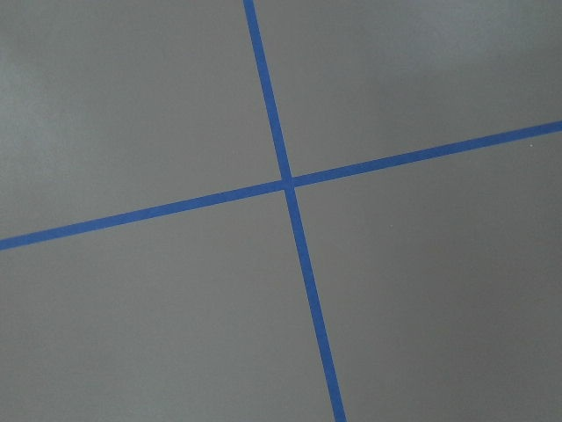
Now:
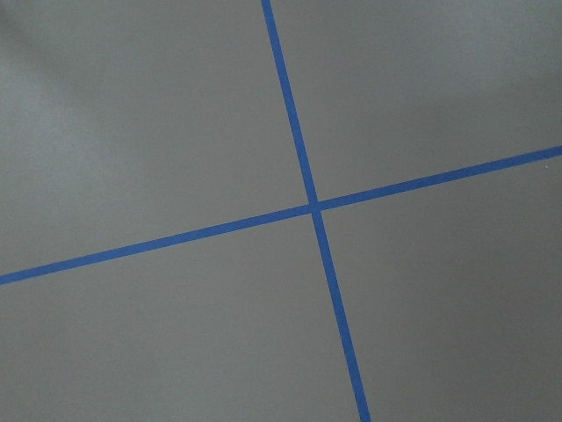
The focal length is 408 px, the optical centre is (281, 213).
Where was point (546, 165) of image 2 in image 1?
[530, 144]
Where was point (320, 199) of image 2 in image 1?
[293, 174]
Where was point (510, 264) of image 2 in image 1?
[490, 246]
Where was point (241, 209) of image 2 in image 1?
[207, 184]
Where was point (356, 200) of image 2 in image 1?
[332, 176]
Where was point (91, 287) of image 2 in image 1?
[37, 268]
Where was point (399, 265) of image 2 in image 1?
[376, 247]
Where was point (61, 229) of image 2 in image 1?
[2, 202]
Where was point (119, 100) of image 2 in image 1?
[69, 58]
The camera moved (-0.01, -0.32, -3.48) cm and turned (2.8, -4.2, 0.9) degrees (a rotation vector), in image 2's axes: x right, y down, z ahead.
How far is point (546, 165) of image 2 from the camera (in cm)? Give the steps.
In image 1: (530, 144)
Lens distortion: small
Without the rotation = (530, 144) rotated by (-2.8, 4.2, -0.9) degrees = (570, 157)
Shift in x = 570 - 546 = 24 px
Pixels from centre = 570 - 281 = 289 px
Depth = (focal length · move right - pixels from centre · move ahead) / shift = (408 · (-0.01) - 289 · (-3.48)) / 24 = (-4.08 - (-1005.72)) / 24 = 1001.64 / 24 = 41.7 cm
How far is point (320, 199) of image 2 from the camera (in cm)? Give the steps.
In image 1: (293, 174)
Lens distortion: small
Without the rotation = (293, 174) rotated by (-2.8, 4.2, -0.9) degrees = (323, 193)
Shift in y = 193 - 199 = -6 px, too small to triangulate
Estimated depth ≈ 43.4 cm
